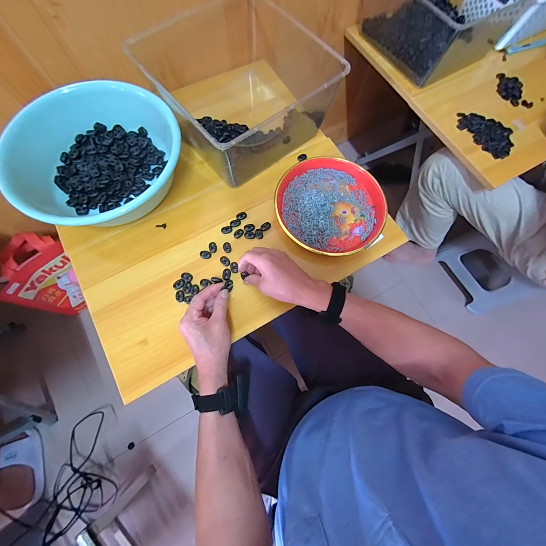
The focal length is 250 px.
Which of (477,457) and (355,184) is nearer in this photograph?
(477,457)

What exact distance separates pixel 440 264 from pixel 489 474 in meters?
0.915

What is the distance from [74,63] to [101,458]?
975 millimetres

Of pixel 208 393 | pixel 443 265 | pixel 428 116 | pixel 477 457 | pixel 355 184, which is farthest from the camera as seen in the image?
pixel 443 265

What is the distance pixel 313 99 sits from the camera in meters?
0.592

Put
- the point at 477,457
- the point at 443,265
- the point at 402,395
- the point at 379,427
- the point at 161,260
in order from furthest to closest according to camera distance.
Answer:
the point at 443,265 → the point at 161,260 → the point at 402,395 → the point at 379,427 → the point at 477,457

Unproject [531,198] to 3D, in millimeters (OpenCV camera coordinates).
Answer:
(586, -169, 570)

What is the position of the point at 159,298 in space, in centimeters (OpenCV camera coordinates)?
(-20.3, 4.6, 44.7)

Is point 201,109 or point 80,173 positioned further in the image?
point 201,109

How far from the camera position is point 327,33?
25.23 inches

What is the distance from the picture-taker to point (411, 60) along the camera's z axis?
22.95 inches

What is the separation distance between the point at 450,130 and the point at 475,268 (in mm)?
727

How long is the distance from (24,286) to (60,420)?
1.520 ft

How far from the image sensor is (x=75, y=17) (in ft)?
1.333

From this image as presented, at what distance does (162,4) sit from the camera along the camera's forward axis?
448 millimetres

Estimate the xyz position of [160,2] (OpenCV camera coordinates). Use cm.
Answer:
(-19.9, -47.8, 44.4)

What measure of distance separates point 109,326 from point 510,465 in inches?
20.20

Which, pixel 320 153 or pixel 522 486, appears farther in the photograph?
pixel 320 153

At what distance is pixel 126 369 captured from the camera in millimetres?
409

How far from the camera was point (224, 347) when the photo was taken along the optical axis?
0.384m

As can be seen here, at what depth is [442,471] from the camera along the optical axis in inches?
8.55

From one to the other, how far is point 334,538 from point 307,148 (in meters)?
0.622

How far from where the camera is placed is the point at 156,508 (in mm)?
713
